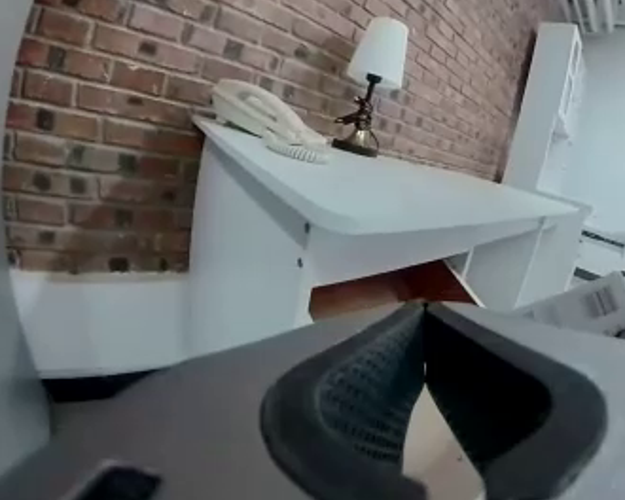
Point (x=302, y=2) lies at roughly 56.6 cm from the camera.
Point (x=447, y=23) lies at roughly 79.3 cm from the camera.
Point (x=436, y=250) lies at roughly 35.2 cm from the camera.
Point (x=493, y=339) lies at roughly 7.0 cm from the camera.
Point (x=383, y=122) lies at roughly 87.6 cm from the camera.
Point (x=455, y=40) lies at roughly 85.2 cm from the camera.
